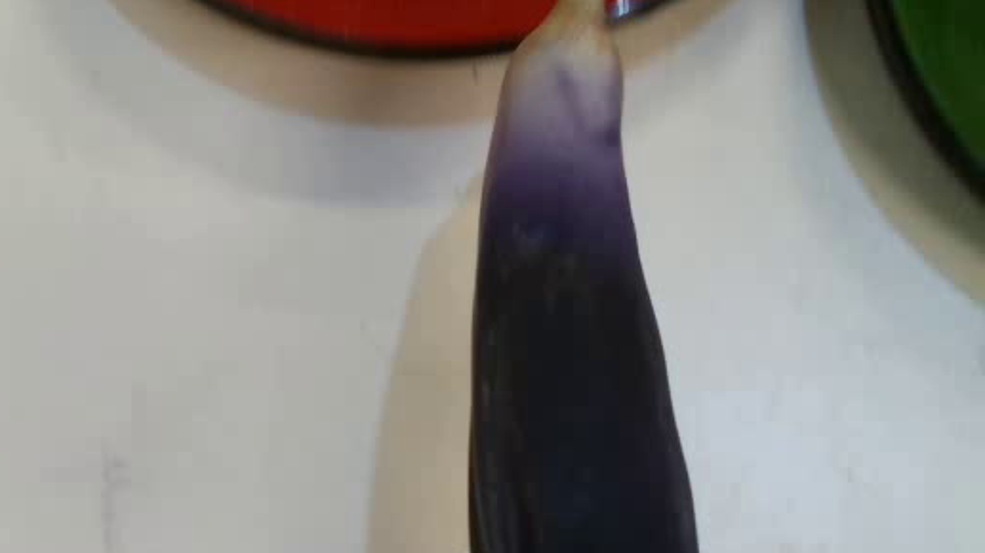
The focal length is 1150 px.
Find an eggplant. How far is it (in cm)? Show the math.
Pixel: (585, 531)
Edges: (473, 407), (667, 384)
Apparent span = √((667 − 473)² + (407 − 384)²) = 195 px
True span ≈ 2.9 cm
Depth = focal length × true span / apparent span = 1150 × 2.9 / 195 = 17.1 cm
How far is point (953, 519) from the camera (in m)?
0.295
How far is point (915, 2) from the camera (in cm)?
29.8
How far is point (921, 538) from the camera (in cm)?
29.5
